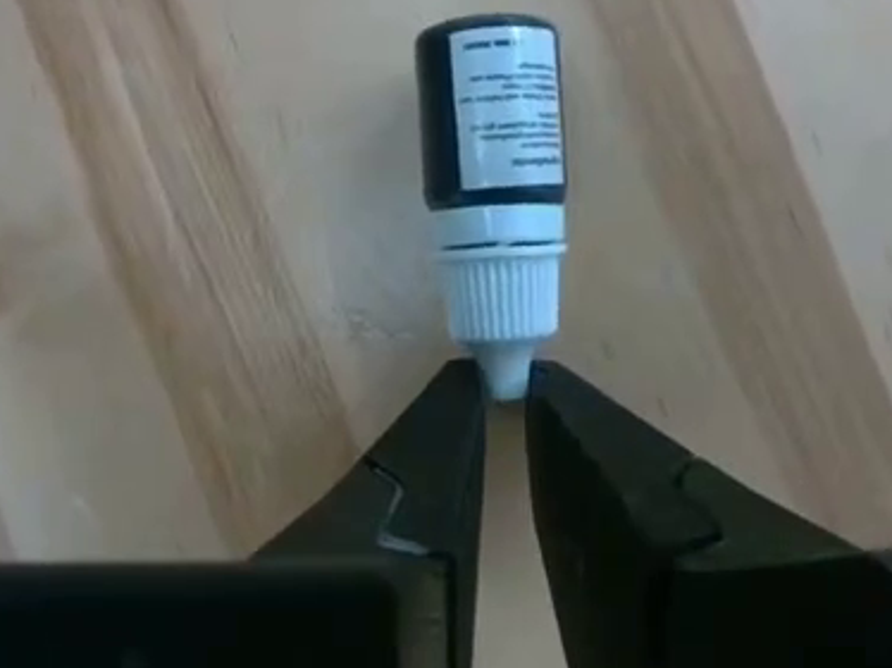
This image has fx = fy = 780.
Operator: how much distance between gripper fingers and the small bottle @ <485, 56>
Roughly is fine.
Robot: My estimate: 0.05 m.
